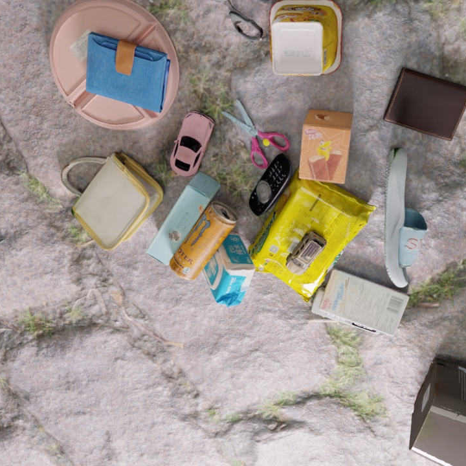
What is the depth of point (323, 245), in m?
1.055
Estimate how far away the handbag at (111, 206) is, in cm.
110.9
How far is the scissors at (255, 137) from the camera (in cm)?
104.3
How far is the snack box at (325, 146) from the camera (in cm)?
99.0
